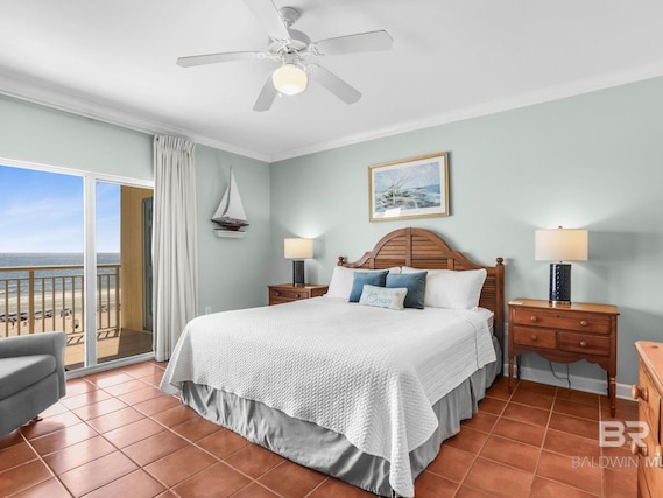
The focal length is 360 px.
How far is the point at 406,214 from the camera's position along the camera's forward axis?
13.5 ft

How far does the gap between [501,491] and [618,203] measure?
246 centimetres

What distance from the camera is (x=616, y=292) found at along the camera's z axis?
2.91m

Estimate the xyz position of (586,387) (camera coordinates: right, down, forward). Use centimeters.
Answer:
(218, 118, 301)

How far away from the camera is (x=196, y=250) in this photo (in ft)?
14.5

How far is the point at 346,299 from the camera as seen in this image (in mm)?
3866

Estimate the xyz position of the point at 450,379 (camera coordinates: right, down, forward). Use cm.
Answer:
(74, 81, 222)

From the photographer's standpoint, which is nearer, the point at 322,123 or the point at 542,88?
the point at 542,88

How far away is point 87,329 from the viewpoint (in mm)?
3652

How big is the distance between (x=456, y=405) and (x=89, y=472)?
2198 millimetres

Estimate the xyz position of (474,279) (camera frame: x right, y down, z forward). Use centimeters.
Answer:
(132, 28, 328)

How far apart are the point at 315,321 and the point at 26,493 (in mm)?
1778

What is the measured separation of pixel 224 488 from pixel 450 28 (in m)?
3.02

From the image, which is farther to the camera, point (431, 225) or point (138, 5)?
point (431, 225)

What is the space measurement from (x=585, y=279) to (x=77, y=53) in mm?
4354

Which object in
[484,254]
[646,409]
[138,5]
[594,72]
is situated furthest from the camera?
[484,254]

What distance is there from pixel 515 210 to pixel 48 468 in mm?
3956

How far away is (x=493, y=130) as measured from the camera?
352 centimetres

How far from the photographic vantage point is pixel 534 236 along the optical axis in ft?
10.8

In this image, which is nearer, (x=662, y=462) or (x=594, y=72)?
(x=662, y=462)

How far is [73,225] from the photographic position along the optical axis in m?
3.81

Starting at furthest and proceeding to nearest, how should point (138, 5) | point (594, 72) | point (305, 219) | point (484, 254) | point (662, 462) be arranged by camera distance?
point (305, 219), point (484, 254), point (594, 72), point (138, 5), point (662, 462)

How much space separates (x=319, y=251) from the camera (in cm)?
496
